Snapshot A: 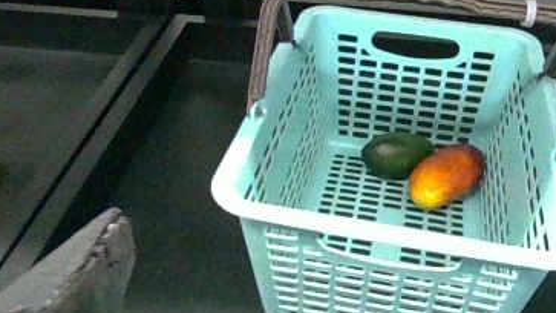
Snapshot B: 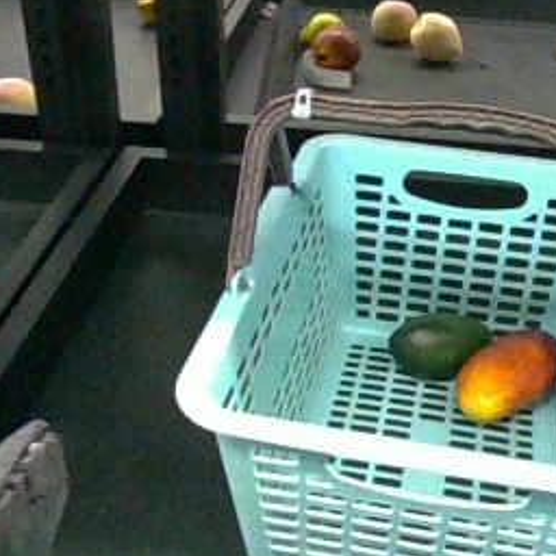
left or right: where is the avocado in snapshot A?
right

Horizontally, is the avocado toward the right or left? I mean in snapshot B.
right

